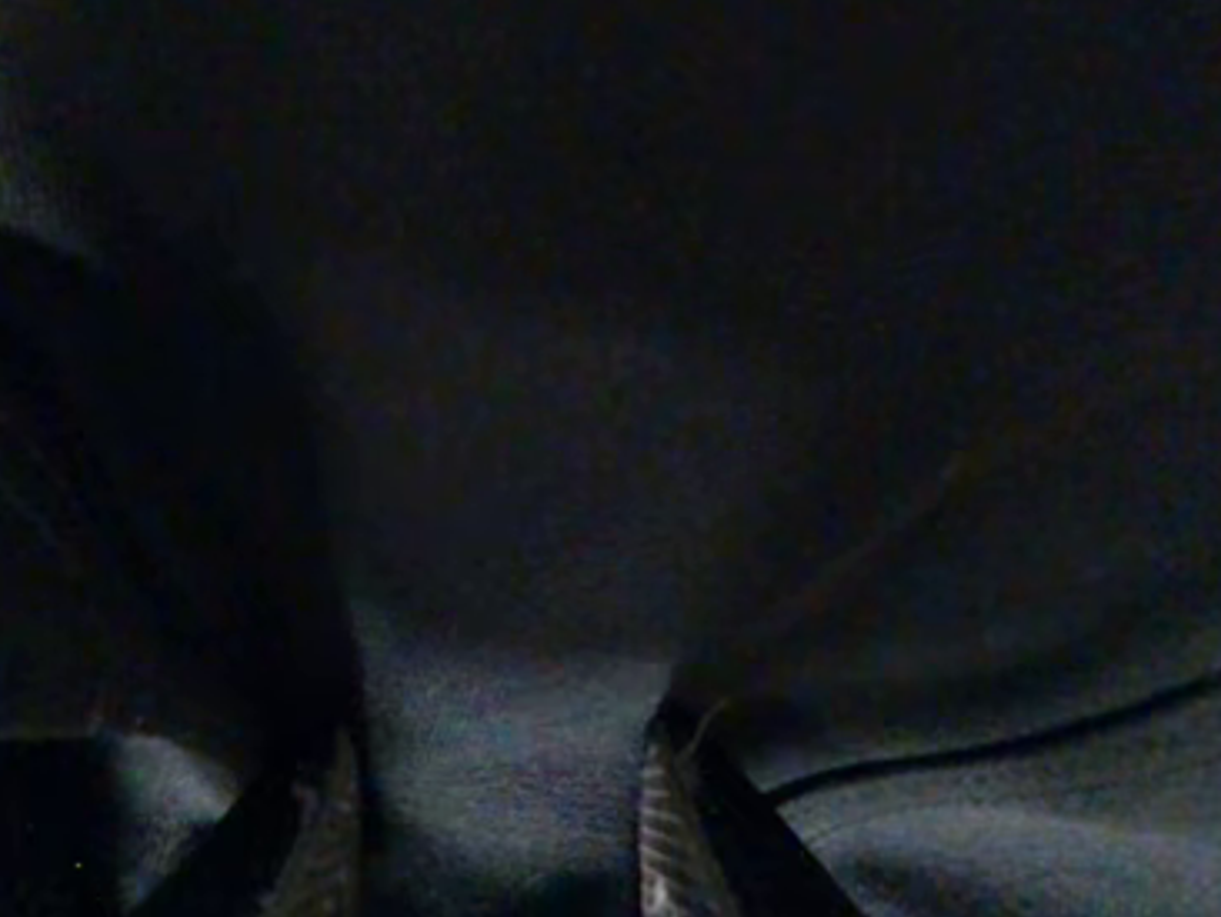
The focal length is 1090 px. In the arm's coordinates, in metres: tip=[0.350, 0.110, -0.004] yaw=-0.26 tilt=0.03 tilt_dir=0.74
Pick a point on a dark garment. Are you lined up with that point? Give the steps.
Dark garment: at (468, 288)
Going straight down, the gripper lands at: (497, 761)
Gap right in the image ≈ -0.002 m
Gap up in the image ≈ 0.045 m
Image right, in the arm's axes = (cos(yaw), sin(yaw)) = (cos(-0.26), sin(-0.26)) = (0.966, -0.257)
Image up, in the arm's axes = (-sin(yaw), cos(yaw)) = (0.257, 0.966)
Move = gap right × image right + gap up × image up = -0.002 × (0.966, -0.257) + 0.045 × (0.257, 0.966) = (0.010, 0.044) m
Goal = tip + move = (0.350, 0.110) + (0.010, 0.044) = (0.360, 0.154) m
Length of the move = √(0.010² + 0.044²) = 0.045 m
Lined up (within 0.02 m)? 0.045 ≥ 0.02, so no
